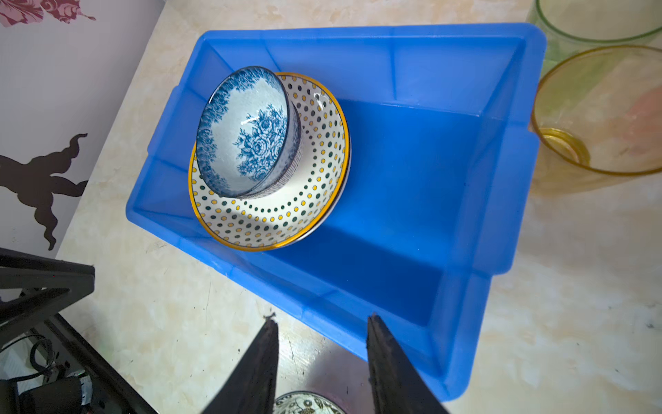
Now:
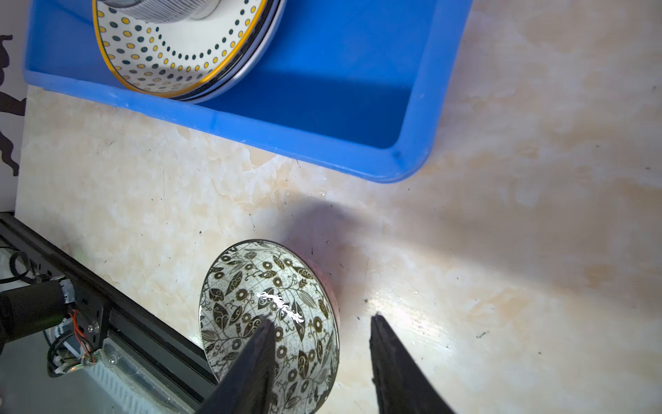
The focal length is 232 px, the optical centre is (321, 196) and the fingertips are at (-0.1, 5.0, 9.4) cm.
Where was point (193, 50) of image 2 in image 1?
[268, 205]
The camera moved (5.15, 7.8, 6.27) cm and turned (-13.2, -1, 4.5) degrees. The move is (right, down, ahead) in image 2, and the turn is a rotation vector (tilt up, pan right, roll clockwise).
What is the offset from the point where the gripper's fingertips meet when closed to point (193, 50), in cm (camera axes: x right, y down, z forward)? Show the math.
Same point in image 1: (268, 205)
Lens distortion: small, but non-square pixels can throw off triangulation
Depth: about 21.6 cm
Right of the camera: about -11.8 cm
Down from the camera: about -12.7 cm
Offset = (right, down, depth) - fingertips = (-11.8, -12.7, 21.6) - (-0.1, 5.0, 9.4) = (-11.7, -17.7, 12.2) cm
Between the fingers? no
